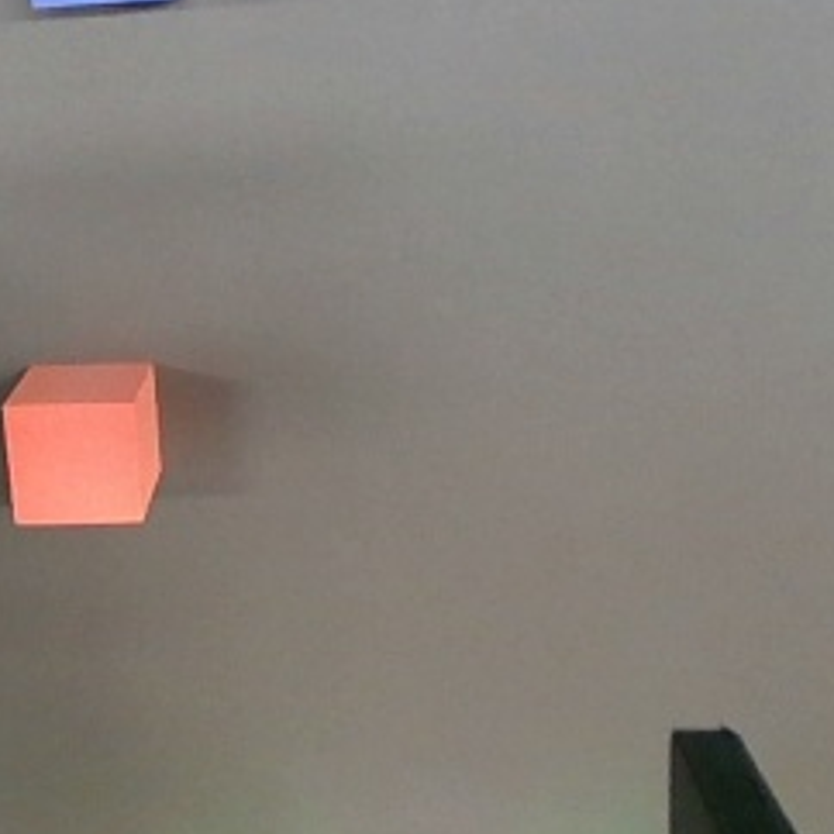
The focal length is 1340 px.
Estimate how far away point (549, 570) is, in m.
0.69
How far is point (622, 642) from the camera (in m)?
0.70
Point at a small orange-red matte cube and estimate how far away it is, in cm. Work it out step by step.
Pixel: (77, 418)
Endpoints: (79, 368), (85, 523)
Size in pixels = √((85 - 79)² + (523 - 368)²) = 155 px
Physical size ≈ 7.5 cm
Distance from the camera = focal length · physical size / size in pixels = 1340 · 7.5 / 155 = 64.8 cm
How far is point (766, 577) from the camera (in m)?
0.69
